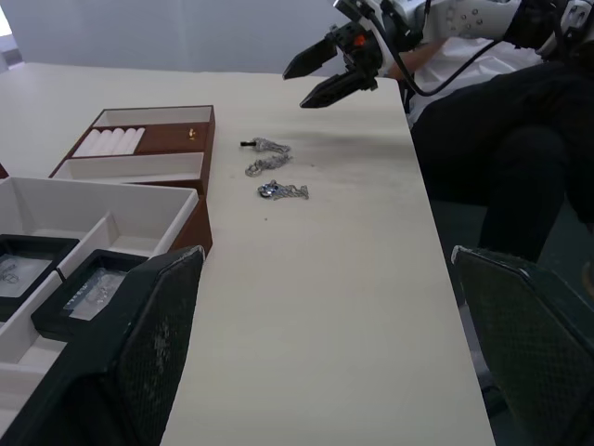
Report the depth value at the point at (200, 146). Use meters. 0.415 m
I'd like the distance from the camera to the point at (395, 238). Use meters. 0.335 m
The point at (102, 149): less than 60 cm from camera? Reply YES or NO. YES
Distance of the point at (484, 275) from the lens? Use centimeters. 8.7 cm
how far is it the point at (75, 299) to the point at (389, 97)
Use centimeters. 63.5 cm
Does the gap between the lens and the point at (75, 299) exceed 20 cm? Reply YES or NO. YES
